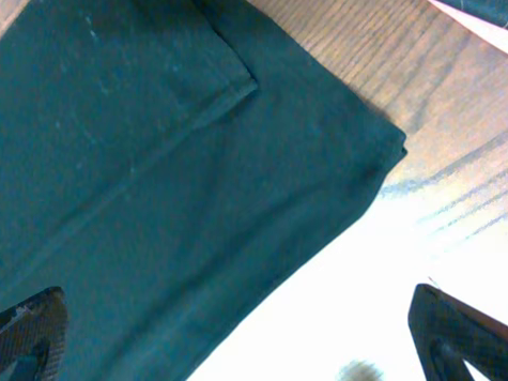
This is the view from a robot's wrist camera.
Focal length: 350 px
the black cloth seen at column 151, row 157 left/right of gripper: Left
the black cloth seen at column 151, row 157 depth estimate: 0.268 m
